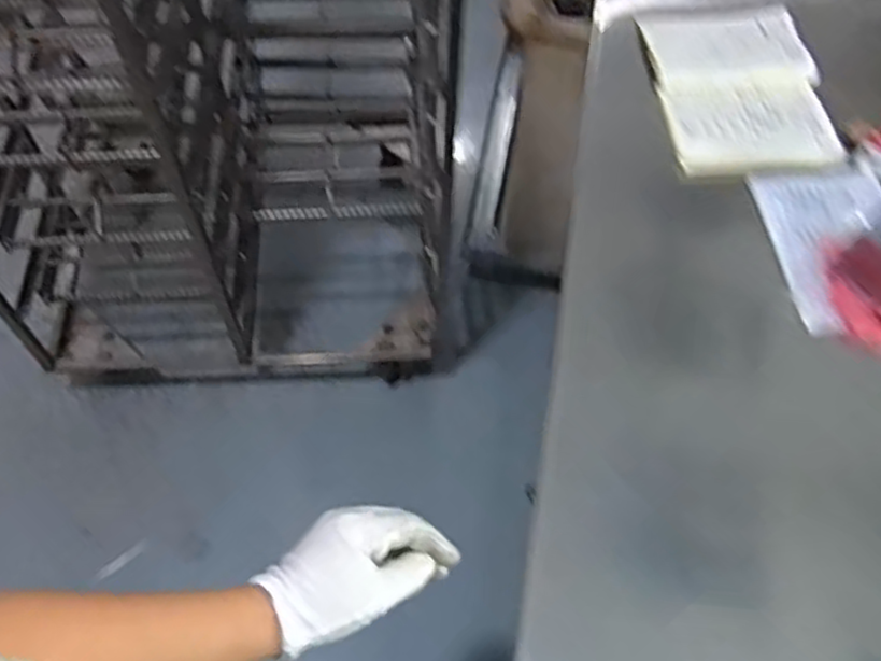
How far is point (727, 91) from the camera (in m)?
0.834
